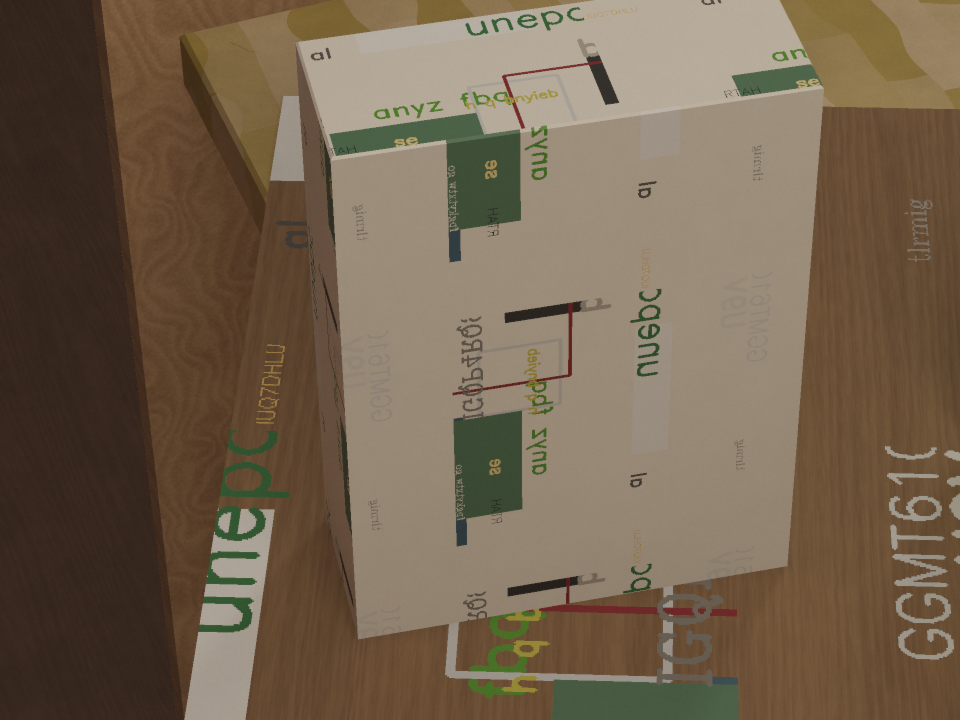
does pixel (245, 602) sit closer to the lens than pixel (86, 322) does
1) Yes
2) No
1
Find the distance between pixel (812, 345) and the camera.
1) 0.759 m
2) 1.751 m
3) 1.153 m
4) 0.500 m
3
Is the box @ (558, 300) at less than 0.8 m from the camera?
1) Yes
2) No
2
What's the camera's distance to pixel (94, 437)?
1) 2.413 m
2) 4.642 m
1
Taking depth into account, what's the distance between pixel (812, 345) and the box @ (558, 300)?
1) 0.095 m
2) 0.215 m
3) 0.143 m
2
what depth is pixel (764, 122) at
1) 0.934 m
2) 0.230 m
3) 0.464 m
1
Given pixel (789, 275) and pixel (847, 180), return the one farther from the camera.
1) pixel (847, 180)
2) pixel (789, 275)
1
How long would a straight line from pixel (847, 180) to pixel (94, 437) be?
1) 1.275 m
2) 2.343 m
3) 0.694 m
1
